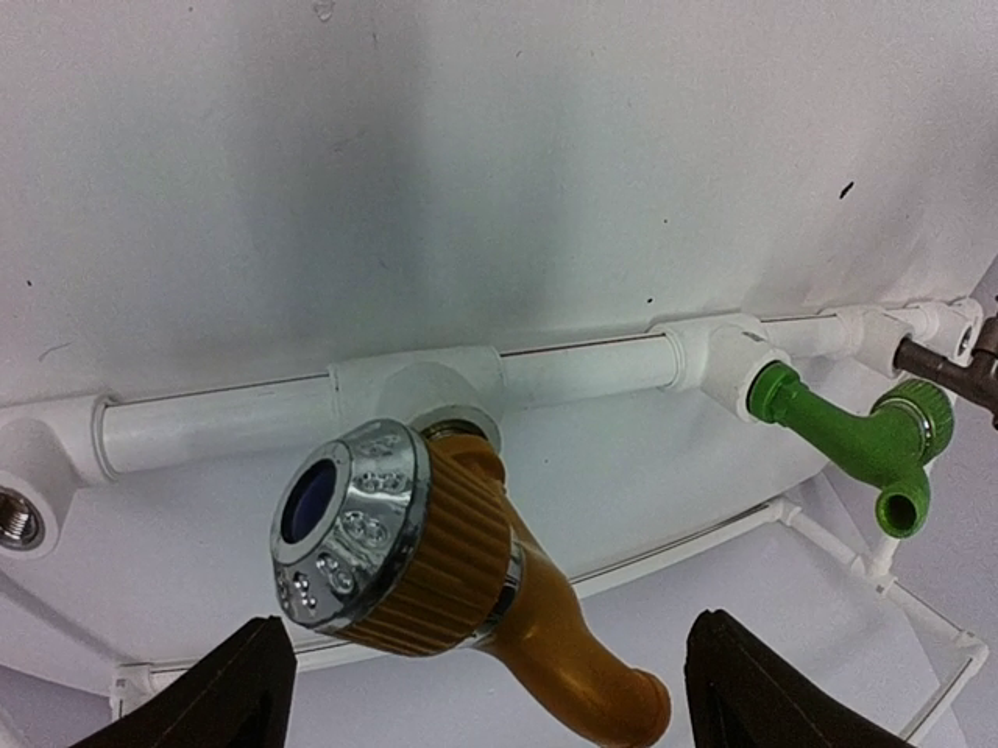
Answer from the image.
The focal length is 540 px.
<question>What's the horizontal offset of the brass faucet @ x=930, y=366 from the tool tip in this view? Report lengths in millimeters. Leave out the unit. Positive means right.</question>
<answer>264</answer>
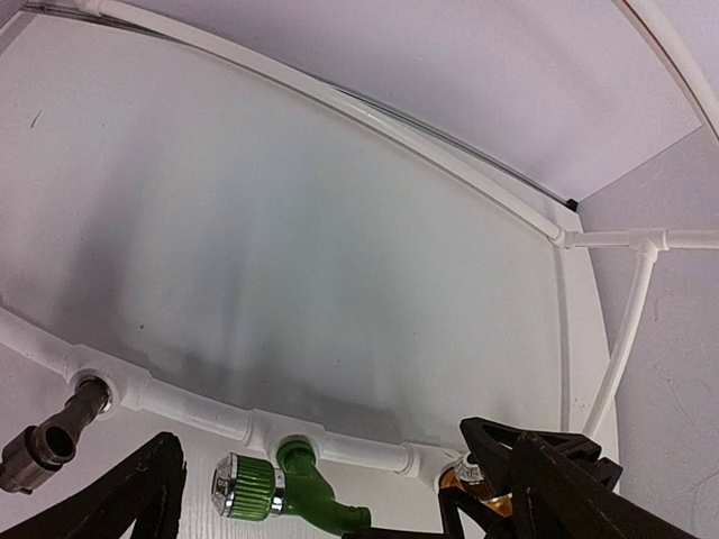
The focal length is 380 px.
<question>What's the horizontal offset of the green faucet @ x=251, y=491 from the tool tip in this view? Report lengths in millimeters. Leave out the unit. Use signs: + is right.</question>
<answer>-51</answer>
